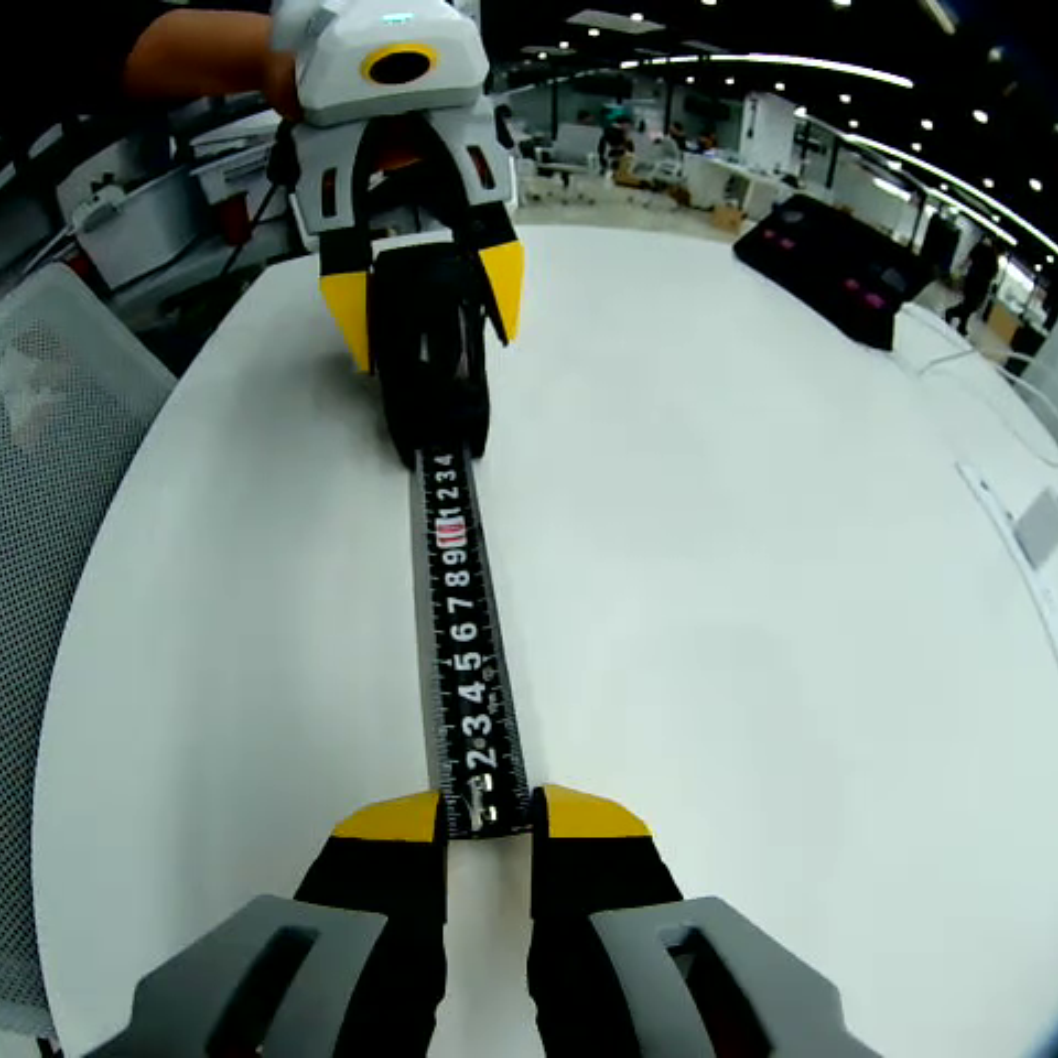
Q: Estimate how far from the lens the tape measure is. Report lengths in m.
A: 0.116 m.
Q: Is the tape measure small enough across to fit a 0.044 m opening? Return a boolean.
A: True
